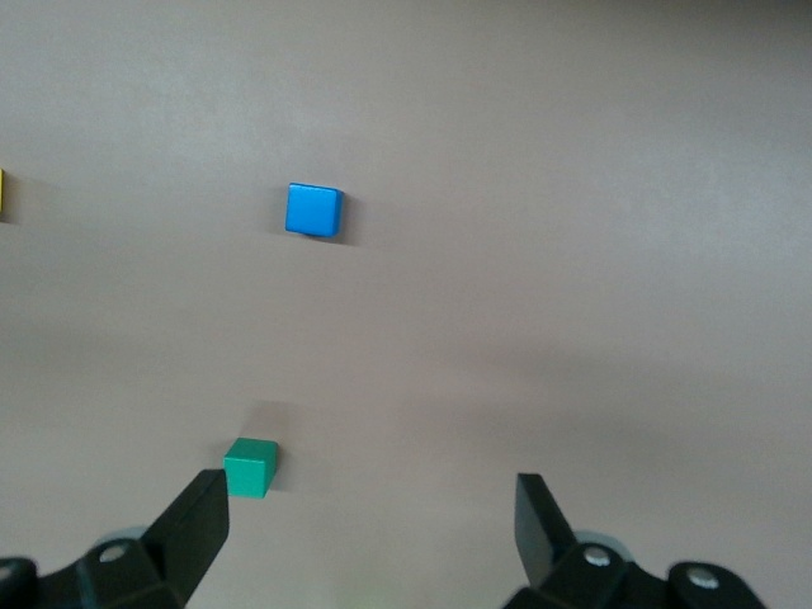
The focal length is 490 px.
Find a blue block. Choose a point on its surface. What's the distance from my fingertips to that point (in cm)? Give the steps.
Where the fingertips would meet: at (376, 485), depth ≈ 16.4 cm
Blue block: at (314, 206), depth ≈ 50.9 cm
Forward = object depth - fingertip depth = 50.9 - 16.4 = 34.5 cm
Right of the fingertips ≈ -8.8 cm
Down from the fingertips ≈ -16.4 cm
Distance = √(forward² + right² + down²) = √(34.5² + (-8.8)² + (-16.4)²) = 39.2 cm
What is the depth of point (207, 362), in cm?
58.5
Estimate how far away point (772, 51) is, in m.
0.524
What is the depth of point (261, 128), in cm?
53.4
